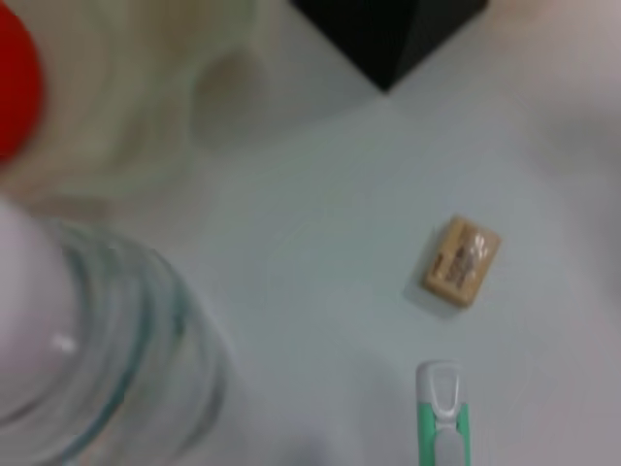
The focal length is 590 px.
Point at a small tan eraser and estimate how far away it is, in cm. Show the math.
Position in the image: (463, 261)
Endpoints: (443, 298), (478, 224)
Size in pixels = sqrt((478 - 443)**2 + (298 - 224)**2) = 82 px
Physical size ~ 3.6 cm
Depth = focal length * physical size / size in pixels = 590 * 3.6 / 82 = 25.9 cm
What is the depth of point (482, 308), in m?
0.257
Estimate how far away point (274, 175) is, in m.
0.270
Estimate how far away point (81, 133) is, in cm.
26.6
